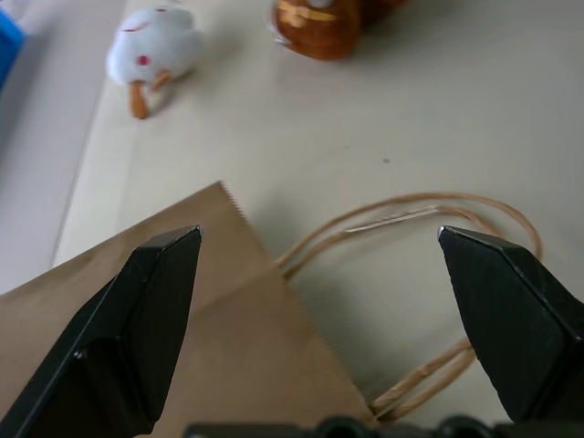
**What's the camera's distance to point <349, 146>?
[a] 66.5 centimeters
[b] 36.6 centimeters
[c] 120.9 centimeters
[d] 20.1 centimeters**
d

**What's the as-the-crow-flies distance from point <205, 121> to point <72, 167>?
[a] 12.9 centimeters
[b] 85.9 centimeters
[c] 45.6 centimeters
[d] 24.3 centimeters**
a

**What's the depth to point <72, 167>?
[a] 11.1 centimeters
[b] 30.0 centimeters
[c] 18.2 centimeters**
b

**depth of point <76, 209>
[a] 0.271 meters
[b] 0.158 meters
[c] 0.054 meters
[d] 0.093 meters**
a

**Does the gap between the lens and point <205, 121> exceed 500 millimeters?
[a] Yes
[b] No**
b

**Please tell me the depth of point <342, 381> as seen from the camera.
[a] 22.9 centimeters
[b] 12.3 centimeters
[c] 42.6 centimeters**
b

